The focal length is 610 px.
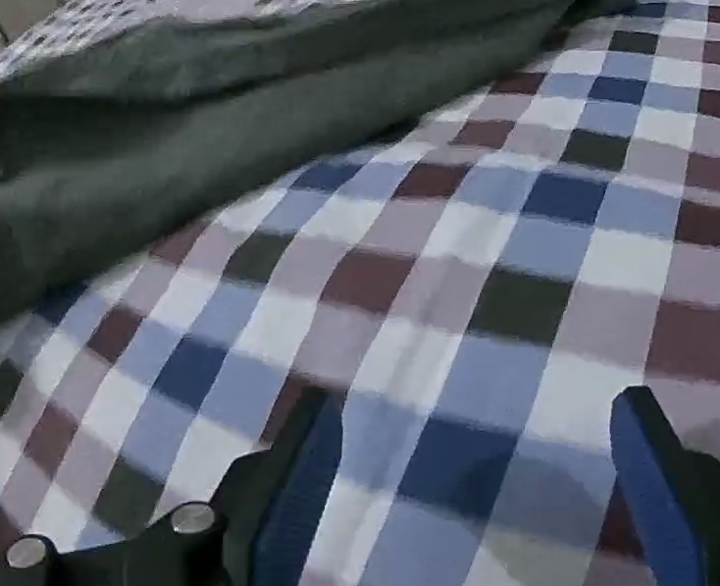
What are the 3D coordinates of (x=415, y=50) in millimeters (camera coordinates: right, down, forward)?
(23, -113, 266)

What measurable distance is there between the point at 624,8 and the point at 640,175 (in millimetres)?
163

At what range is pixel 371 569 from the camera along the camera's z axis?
0.446 ft

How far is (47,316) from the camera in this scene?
0.818ft

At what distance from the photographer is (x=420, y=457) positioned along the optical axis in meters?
0.148

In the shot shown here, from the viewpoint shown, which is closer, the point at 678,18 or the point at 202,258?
the point at 202,258

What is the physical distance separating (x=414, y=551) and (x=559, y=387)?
0.054 metres

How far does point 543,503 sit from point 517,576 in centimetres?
1.9

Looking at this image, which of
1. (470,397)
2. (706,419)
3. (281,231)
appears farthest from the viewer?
(281,231)

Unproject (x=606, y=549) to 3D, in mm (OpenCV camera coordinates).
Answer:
(52, 58, 118)

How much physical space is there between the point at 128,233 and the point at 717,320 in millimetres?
227

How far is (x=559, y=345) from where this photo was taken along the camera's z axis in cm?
15.1

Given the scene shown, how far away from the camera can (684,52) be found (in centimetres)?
25.3

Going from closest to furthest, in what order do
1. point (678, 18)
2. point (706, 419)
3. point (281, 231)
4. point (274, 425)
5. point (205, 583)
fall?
point (205, 583) < point (706, 419) < point (274, 425) < point (281, 231) < point (678, 18)

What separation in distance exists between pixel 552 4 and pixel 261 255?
0.198 metres

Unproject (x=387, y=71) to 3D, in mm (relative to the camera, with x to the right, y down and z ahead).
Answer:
(10, -100, 262)

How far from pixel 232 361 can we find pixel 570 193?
4.87 inches

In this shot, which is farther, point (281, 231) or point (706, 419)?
point (281, 231)

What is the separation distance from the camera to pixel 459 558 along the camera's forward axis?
129mm

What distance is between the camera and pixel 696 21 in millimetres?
270

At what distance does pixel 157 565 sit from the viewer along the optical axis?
0.072 metres

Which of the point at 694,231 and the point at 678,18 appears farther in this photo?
the point at 678,18

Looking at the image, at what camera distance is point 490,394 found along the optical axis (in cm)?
15.1
